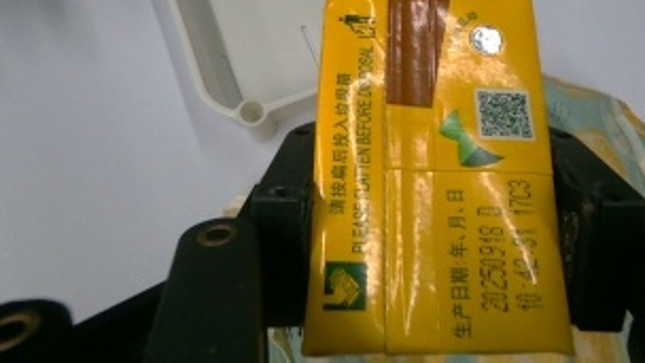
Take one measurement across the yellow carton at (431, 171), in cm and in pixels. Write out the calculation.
Real size ~ 4.2 cm
Edge pixels: (315, 172), (551, 170)
Size in the image = sqrt((551 - 315)**2 + (172 - 170)**2) = 236 px
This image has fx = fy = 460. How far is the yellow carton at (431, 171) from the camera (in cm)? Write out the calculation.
Depth = focal length * real size / size in the image = 460 * 4.2 / 236 = 8.2 cm
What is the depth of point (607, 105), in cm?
24.2
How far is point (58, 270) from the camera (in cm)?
25.7
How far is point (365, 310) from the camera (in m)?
0.074
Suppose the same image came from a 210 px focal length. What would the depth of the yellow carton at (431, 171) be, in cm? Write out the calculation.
Depth = focal length * real size / size in the image = 210 * 4.2 / 236 = 3.7 cm
